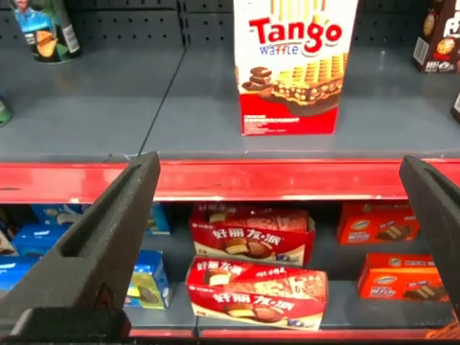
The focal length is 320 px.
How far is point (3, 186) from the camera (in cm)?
30.5
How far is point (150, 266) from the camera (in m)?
0.530
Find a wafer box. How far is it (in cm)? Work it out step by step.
Position in the image: (293, 62)
Endpoints: (235, 68), (346, 68)
Span in pixels = 346 - 235 = 111 px
Actual span ≈ 10.2 cm
Distance = focal length * actual span / span in pixels = 320 * 10.2 / 111 = 29.4 cm
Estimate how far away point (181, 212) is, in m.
0.761
